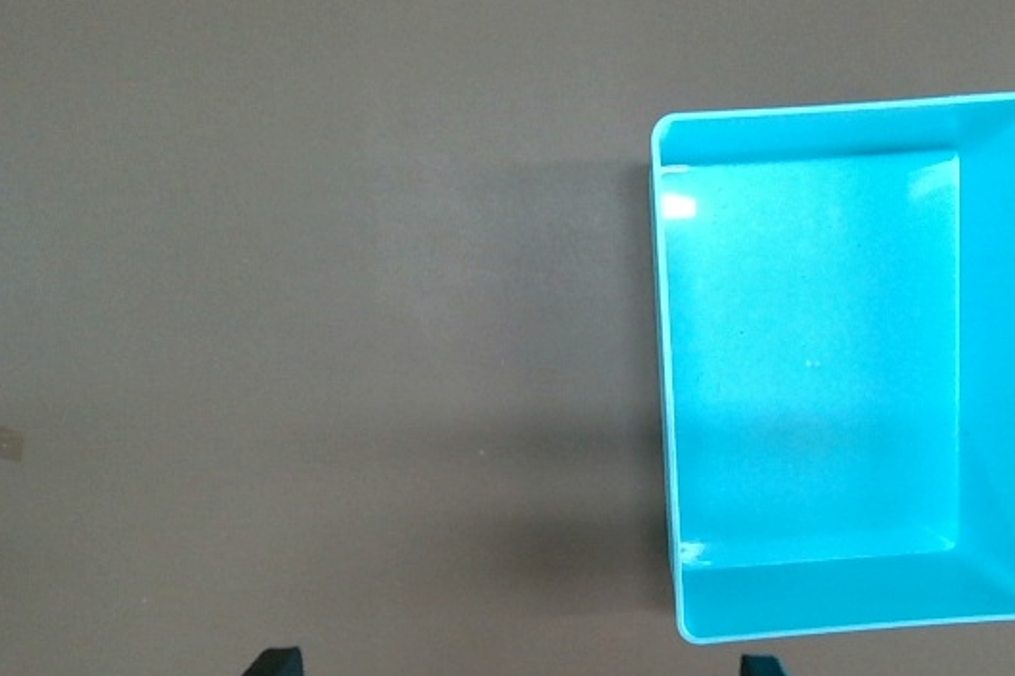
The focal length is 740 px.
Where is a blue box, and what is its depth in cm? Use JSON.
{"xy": [860, 257], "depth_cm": 53.4}
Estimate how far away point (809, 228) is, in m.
0.530
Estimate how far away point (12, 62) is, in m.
0.507
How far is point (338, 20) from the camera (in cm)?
50.6
